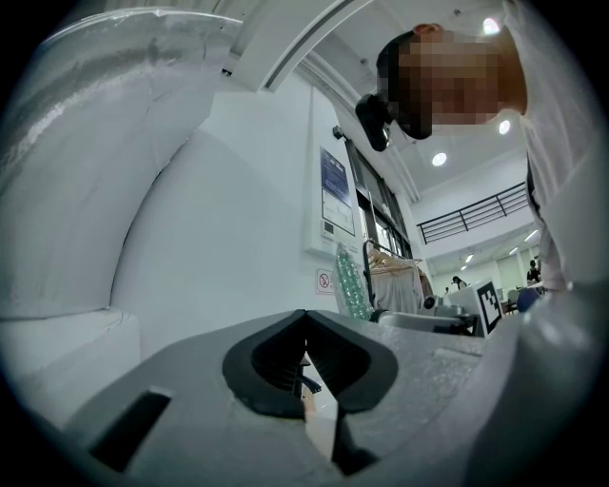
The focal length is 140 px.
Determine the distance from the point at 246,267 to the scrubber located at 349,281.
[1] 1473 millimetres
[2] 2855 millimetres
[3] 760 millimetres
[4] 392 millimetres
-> 4
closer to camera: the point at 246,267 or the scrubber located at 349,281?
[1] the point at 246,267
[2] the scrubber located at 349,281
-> 2
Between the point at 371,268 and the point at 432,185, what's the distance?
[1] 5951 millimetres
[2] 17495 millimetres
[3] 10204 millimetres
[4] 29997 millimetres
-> 1
